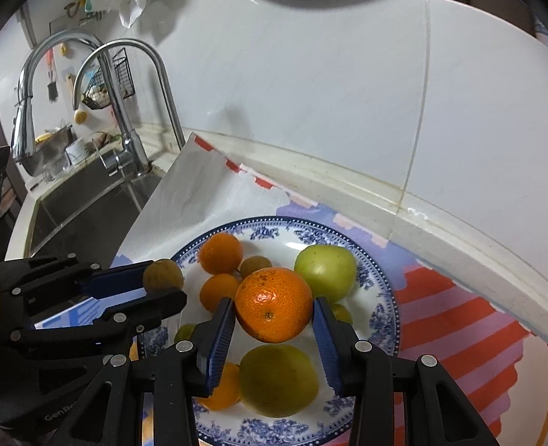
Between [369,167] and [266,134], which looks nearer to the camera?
[369,167]

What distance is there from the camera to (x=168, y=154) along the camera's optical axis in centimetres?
46.5

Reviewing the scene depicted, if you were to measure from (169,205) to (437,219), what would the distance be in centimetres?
28.9

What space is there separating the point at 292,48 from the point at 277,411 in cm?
28.8

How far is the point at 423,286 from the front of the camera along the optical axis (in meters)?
0.176

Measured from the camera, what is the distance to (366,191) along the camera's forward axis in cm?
21.9

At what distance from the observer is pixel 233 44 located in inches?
8.44

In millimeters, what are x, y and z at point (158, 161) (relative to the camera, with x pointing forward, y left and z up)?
(455, 255, 141)

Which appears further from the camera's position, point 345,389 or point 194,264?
point 194,264

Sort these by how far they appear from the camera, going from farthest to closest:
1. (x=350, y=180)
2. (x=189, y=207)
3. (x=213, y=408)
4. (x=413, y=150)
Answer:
(x=189, y=207) > (x=350, y=180) > (x=413, y=150) > (x=213, y=408)

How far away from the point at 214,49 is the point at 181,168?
0.172 meters

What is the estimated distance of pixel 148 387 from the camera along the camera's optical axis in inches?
2.19

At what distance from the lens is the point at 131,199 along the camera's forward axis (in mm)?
387

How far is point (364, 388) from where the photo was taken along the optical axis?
51 mm

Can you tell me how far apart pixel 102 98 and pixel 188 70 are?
1.153ft

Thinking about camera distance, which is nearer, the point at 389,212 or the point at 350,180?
the point at 389,212

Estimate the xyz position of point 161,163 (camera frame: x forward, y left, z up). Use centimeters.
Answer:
(44.4, 24.1, 13.3)

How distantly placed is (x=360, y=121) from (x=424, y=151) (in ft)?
0.212

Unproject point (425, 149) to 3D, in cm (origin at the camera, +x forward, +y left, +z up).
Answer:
(15.6, -12.6, 6.4)

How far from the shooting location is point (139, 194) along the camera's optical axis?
0.392 m

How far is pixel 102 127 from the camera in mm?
721

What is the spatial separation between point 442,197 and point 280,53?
208 mm

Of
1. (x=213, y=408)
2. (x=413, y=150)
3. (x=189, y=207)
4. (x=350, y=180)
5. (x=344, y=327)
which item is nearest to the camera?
(x=344, y=327)
